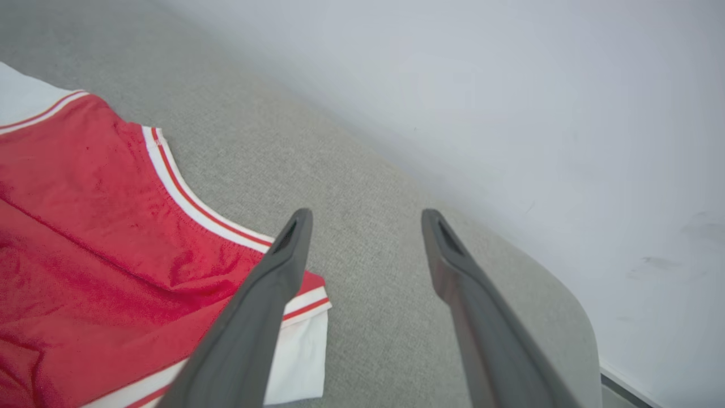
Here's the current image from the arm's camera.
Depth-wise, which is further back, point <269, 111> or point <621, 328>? Point <621, 328>
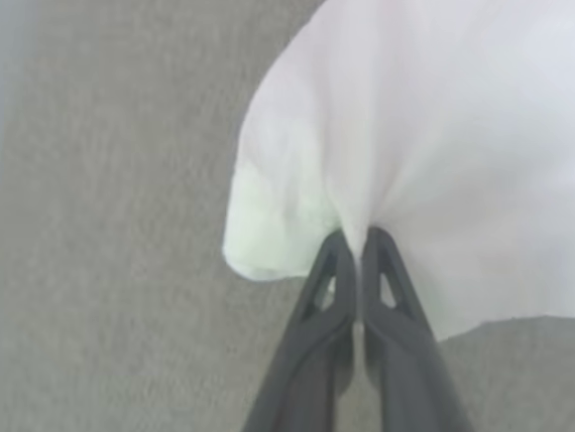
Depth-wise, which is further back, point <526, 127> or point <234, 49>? Point <234, 49>
